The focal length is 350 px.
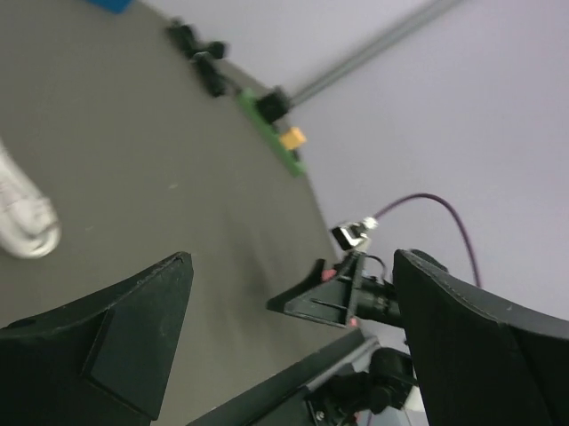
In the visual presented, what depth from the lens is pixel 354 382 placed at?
1.929ft

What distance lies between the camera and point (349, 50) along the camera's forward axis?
0.964 meters

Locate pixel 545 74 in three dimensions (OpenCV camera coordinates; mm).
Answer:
(567, -309, 759)

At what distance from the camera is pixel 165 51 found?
63.1 cm

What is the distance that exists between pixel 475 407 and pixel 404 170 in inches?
34.23

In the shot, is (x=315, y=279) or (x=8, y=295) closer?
(x=8, y=295)

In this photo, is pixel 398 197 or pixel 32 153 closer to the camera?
pixel 32 153

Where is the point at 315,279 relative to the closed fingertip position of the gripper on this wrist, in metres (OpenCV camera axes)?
(0.040, 0.085, 0.403)

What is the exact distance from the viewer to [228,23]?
0.763 metres

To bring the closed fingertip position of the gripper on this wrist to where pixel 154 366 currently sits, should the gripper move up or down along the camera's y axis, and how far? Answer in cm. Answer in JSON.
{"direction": "down", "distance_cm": 2.9}

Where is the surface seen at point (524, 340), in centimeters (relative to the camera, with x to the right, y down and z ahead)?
(4.3, 2.3, 6.3)

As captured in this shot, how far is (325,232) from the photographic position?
920mm

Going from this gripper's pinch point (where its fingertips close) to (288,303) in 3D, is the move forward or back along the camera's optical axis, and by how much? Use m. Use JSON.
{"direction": "forward", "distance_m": 0.280}

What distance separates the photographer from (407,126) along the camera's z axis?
903mm

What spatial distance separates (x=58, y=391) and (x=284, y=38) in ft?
3.000

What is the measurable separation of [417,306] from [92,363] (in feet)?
0.319

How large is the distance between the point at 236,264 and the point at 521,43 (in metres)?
0.809

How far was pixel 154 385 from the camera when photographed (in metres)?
0.109

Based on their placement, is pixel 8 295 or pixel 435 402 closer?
pixel 435 402

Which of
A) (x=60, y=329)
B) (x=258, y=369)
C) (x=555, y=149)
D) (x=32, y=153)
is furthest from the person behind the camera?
(x=555, y=149)

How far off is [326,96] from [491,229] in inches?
22.76

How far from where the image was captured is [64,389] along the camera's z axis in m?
0.068

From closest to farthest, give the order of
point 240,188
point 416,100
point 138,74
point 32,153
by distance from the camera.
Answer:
point 32,153, point 138,74, point 240,188, point 416,100

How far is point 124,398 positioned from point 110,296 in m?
0.027

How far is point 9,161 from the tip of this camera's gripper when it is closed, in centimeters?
30.9

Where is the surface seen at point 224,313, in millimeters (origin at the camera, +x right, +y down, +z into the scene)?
(-91, 141, 489)

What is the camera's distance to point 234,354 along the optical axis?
473mm
